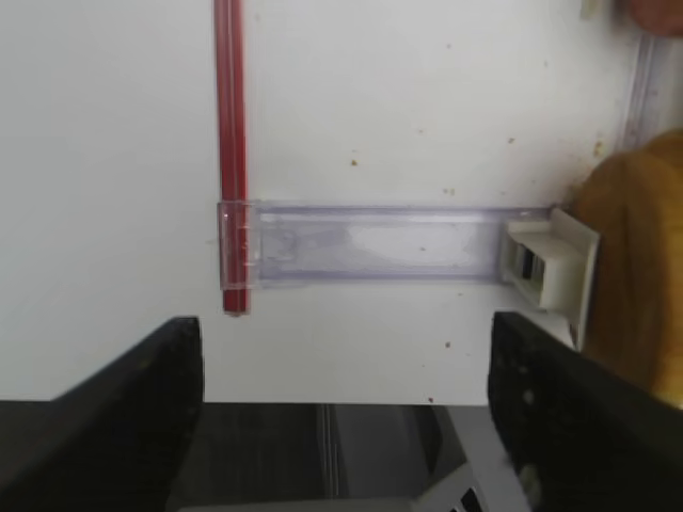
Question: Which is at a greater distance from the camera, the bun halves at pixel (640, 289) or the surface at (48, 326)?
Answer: surface at (48, 326)

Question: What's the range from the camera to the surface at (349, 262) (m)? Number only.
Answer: 0.232

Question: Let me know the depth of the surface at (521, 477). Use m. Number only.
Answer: 0.104

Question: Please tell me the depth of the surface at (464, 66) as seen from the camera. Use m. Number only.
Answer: 0.210

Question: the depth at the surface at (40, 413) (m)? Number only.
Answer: 0.078

